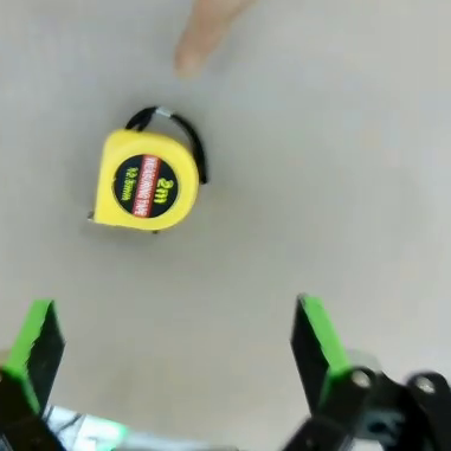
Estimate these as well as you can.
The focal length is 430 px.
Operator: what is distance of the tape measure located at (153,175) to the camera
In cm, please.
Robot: Maybe 24.7 cm.
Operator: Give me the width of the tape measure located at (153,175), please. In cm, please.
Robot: Roughly 6.7 cm.
